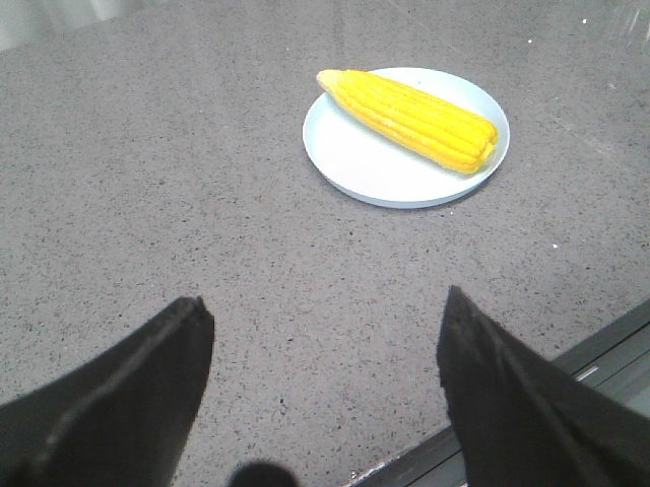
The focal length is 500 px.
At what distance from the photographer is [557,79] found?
1.663 ft

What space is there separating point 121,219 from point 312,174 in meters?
0.168

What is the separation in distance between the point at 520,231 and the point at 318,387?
7.74 inches

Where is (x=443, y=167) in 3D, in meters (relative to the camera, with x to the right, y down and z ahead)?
(0.102, -0.046, 0.433)

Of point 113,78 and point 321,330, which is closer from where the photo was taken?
point 321,330

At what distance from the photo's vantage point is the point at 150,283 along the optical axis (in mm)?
382

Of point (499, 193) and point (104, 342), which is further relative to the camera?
point (499, 193)

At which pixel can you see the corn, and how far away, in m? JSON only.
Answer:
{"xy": [411, 116], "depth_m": 0.424}

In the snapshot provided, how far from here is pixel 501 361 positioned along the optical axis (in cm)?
8.7

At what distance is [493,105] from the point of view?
463 mm

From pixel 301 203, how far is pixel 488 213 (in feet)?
0.504

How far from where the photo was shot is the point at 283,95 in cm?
52.3

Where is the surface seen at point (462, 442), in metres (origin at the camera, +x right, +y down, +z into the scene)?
(0.028, 0.045, 0.102)

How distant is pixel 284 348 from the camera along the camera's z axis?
0.341 m

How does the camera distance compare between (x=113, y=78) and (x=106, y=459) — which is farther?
(x=113, y=78)

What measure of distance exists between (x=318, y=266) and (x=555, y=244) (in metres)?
0.180

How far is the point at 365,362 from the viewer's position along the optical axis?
0.330 metres

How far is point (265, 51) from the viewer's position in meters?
0.580
